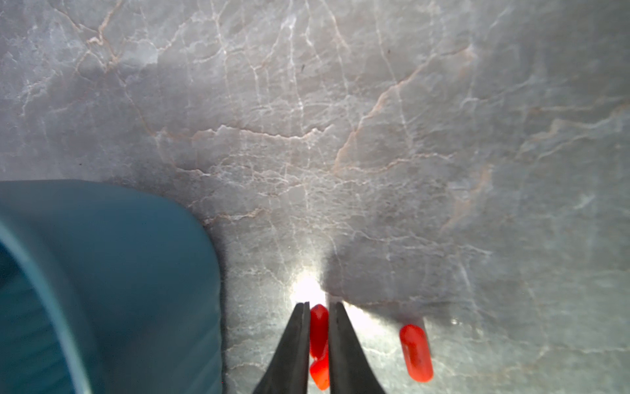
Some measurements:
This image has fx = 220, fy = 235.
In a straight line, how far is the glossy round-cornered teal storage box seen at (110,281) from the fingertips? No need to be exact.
3 inches.

